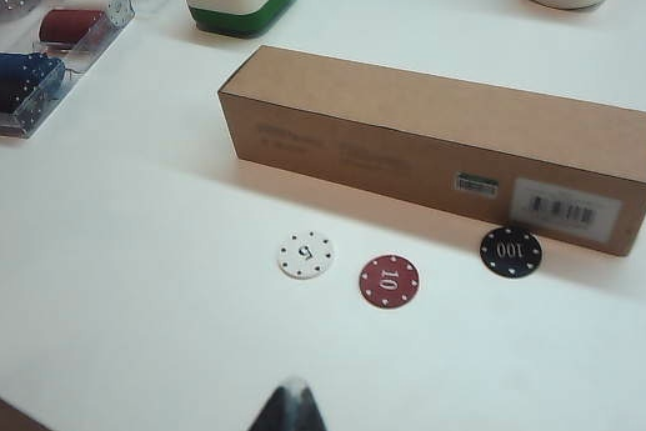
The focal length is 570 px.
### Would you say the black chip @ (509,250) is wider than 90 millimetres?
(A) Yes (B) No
B

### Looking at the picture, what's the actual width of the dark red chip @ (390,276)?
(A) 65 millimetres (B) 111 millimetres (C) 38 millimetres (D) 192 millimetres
C

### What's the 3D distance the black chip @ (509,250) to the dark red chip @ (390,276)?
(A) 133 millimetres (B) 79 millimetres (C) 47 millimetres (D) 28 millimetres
B

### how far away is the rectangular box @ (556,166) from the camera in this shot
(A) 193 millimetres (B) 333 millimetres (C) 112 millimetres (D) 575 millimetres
B

